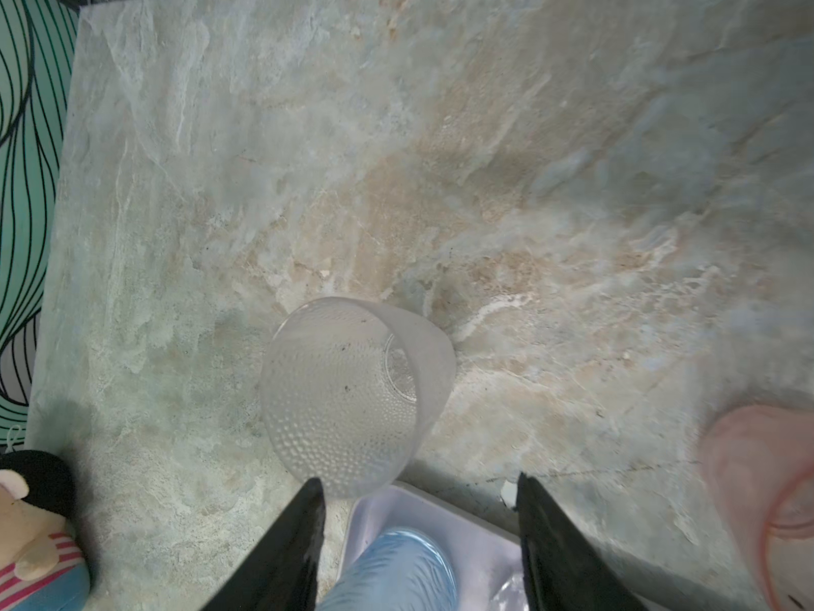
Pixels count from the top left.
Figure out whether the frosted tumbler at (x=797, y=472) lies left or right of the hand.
right
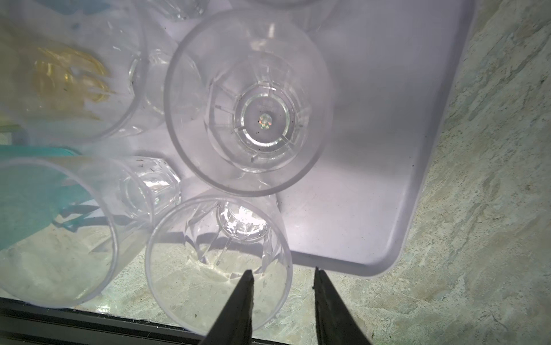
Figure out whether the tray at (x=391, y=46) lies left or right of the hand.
right
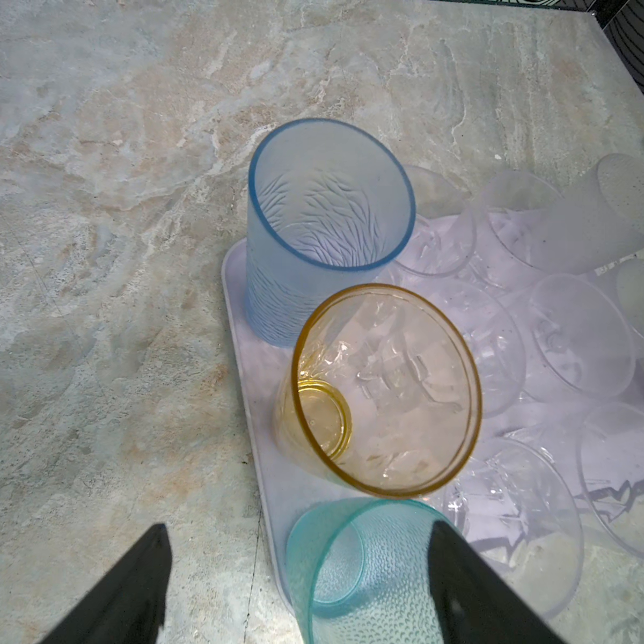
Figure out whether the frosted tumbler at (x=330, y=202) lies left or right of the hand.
right
